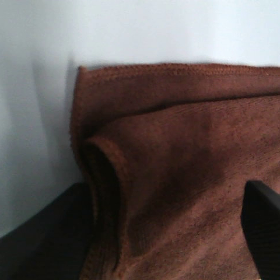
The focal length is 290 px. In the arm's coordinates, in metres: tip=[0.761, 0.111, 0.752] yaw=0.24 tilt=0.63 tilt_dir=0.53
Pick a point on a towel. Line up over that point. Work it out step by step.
Towel: pixel (213, 134)
Where the gripper would land: (150, 193)
Gap right in the image ≈ 0.045 m
Gap up in the image ≈ 0.021 m
Image right, in the arm's axes = (cos(yaw), sin(yaw)) = (cos(0.24), sin(0.24)) = (0.971, 0.238)
Image up, in the arm's axes = (-sin(yaw), cos(yaw)) = (-0.238, 0.971)
Move = gap right × image right + gap up × image up = 0.045 × (0.971, 0.238) + 0.021 × (-0.238, 0.971) = (0.039, 0.031) m
Target = tip + move = (0.761, 0.111) + (0.039, 0.031) = (0.800, 0.142) m
Length of the move = √(0.039² + 0.031²) = 0.050 m
Lined up to begin with (within 0.02 m)? 0.050 ≥ 0.02, so no
